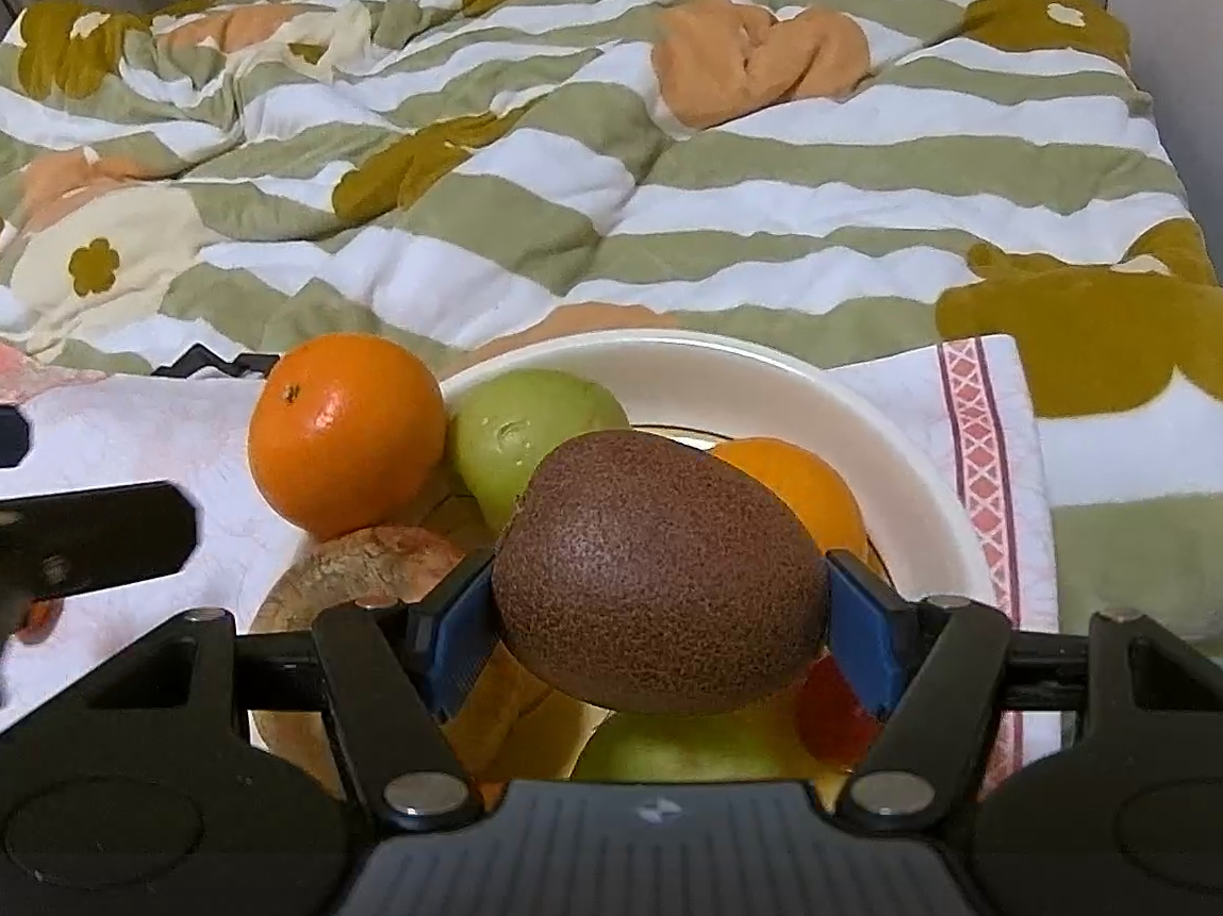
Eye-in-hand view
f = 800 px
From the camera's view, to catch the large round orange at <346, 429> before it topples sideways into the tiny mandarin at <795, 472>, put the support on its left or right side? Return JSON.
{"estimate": "right"}
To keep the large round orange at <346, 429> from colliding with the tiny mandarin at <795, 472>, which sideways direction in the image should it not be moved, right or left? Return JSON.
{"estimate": "right"}
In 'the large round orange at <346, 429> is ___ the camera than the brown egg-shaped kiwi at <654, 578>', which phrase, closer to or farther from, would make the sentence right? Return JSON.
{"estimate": "farther from"}
